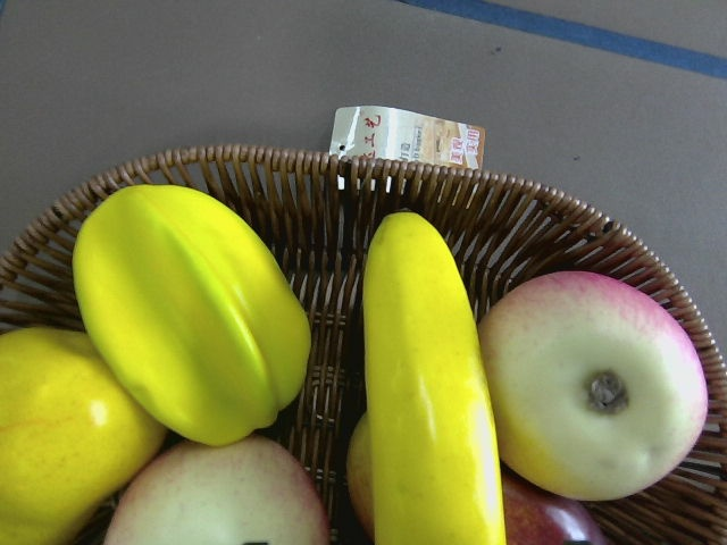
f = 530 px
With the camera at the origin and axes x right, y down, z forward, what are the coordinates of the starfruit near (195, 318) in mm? [-57, 16, 178]
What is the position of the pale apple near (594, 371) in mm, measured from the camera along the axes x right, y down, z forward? [73, 32, 166]
